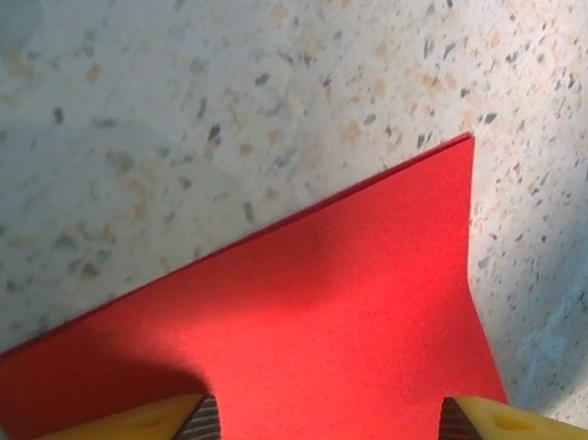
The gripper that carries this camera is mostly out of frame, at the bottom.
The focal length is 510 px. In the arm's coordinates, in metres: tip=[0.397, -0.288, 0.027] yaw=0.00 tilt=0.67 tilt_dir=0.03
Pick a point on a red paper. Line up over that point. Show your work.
Red paper: pixel (329, 330)
Where the gripper would land: (288, 381)
Gap right in the picture ≈ 0.010 m
Gap up in the picture ≈ 0.008 m
Picture right, in the arm's axes = (cos(yaw), sin(yaw)) = (cos(0.00), sin(0.00)) = (1.000, 0.000)
Picture up, in the arm's axes = (-sin(yaw), cos(yaw)) = (0.000, 1.000)
Move = gap right × picture right + gap up × picture up = 0.010 × (1.000, 0.000) + 0.008 × (0.000, 1.000) = (0.010, 0.008) m
Target = tip + move = (0.397, -0.288) + (0.010, 0.008) = (0.407, -0.280) m
Length of the move = √(0.010² + 0.008²) = 0.013 m
Lined up before the move (within 0.02 m)? 0.013 < 0.02, so yes
